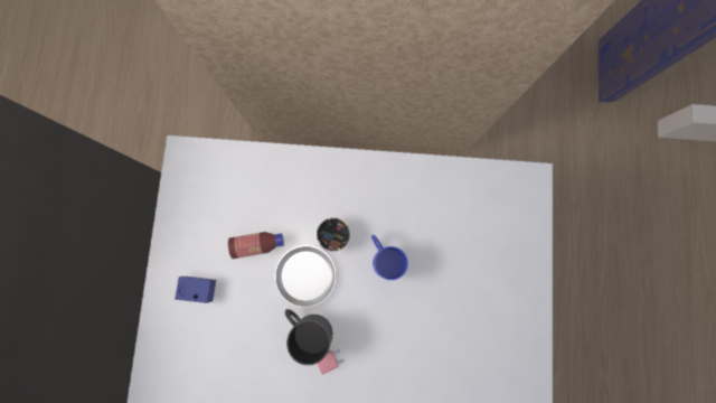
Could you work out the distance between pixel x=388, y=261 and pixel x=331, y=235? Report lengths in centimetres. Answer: 14.3 centimetres
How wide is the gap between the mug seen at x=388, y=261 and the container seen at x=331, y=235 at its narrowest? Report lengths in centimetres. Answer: 4.7 centimetres
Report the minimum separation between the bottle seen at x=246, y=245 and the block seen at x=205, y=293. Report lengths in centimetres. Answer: 6.1 centimetres
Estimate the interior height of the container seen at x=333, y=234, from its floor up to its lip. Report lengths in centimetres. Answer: 5.0 centimetres
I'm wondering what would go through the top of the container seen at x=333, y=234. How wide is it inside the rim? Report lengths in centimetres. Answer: 6.9 centimetres
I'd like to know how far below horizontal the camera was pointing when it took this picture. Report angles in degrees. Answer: 81 degrees
